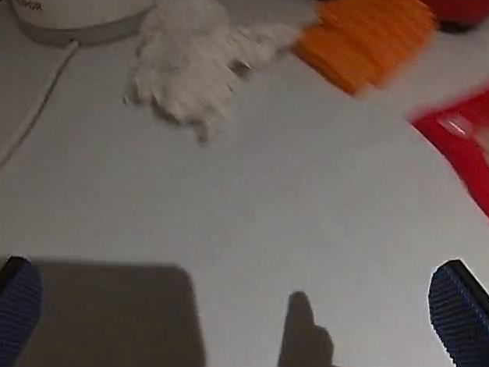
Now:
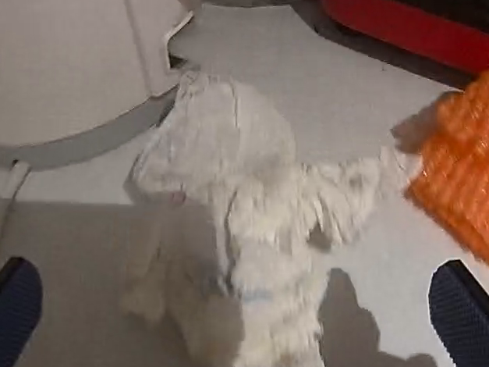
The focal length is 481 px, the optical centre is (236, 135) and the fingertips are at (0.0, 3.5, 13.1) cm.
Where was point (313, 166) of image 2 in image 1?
[234, 27]
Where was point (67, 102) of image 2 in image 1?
[104, 3]
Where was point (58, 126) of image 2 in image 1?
[98, 17]
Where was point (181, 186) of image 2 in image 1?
[160, 38]
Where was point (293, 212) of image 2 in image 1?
[221, 50]
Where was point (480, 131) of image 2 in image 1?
[340, 16]
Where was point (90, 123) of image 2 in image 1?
[117, 16]
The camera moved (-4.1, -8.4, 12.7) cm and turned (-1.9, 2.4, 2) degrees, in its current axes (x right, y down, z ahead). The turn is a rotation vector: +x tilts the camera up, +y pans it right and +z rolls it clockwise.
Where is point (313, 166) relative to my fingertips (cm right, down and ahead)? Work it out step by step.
Match in image 1: (234, 27)
Lens distortion: small
With the camera's turn undone = (234, 27) rotated by (1.9, -2.4, -2) degrees = (210, 10)
Disparity in y = 10 - 166 = -156 px
Pixels from centre = 10 - 135 = -125 px
Depth = (focal length · move down - pixels from centre · move ahead) / disparity = (481 · (-8.4) - (-125) · 12.7) / (-156) = (-4040.4 - (-1587.5)) / (-156) = -2452.9 / (-156) = 15.7 cm
Right of the camera = (x - centre x) · depth / focal length = (313 - 236) · 15.7 / 481 = 2.5 cm
Down from the camera = (y - centre y) · depth / focal length = (166 - 135) · 15.7 / 481 = 1.0 cm
Offset = (right, down, depth) - fingertips = (2.5, 1.0, 15.7) - (0.0, 3.5, 13.1) = (2.5, -2.5, 2.6) cm
Between the fingers? no
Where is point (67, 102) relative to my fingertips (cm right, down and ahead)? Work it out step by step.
Match in image 1: (104, 3)
Lens distortion: too large to triangulate
Estimated depth ≈ 17.2 cm
Right of the camera ≈ -6.3 cm
Down from the camera ≈ -1.2 cm
Offset = (right, down, depth) - fingertips = (-6.3, -1.2, 17.2) - (0.0, 3.5, 13.1) = (-6.3, -4.7, 4.1) cm
Between the fingers? no
